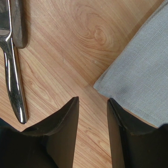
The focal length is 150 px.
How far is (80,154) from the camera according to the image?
0.722ft

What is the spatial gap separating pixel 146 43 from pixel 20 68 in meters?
0.131

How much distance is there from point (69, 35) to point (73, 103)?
0.065 meters

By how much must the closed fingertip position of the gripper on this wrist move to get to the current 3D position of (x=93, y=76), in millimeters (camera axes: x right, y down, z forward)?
(2, -25, 11)

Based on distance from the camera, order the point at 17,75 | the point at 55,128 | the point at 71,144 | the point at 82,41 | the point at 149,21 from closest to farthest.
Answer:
the point at 55,128 → the point at 71,144 → the point at 149,21 → the point at 82,41 → the point at 17,75

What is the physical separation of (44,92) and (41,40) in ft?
0.200

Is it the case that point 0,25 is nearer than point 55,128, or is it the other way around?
point 55,128

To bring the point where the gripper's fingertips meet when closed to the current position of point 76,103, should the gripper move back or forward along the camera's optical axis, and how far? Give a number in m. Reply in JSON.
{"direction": "back", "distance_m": 0.019}

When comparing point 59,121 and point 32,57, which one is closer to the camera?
point 59,121

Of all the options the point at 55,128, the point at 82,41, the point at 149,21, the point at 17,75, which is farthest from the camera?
the point at 17,75

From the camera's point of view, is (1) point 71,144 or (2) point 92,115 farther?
(2) point 92,115

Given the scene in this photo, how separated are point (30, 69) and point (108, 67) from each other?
0.275 feet

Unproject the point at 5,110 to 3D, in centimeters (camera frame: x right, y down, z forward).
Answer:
(-10.0, 3.4, 19.7)

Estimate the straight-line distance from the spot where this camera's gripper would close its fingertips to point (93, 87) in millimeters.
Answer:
22

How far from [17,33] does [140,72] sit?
0.405 ft

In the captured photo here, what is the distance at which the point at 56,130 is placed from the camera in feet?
0.240

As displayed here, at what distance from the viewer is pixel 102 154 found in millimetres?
214

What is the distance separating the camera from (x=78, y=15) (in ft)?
0.443

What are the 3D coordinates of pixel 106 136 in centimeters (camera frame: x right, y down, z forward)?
(3.0, 6.9, 19.8)

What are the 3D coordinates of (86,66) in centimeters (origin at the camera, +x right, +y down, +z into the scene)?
(0.3, -1.8, 15.7)

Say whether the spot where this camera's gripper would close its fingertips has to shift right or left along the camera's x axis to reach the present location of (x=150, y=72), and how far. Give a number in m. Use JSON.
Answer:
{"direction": "right", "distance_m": 0.058}

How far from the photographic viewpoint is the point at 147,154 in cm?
4.4

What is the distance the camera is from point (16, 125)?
8.17 inches

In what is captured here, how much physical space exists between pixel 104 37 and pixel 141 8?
4.0 cm

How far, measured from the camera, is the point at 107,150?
8.25 inches

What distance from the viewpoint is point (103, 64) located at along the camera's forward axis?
153 millimetres

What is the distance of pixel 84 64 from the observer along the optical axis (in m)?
0.156
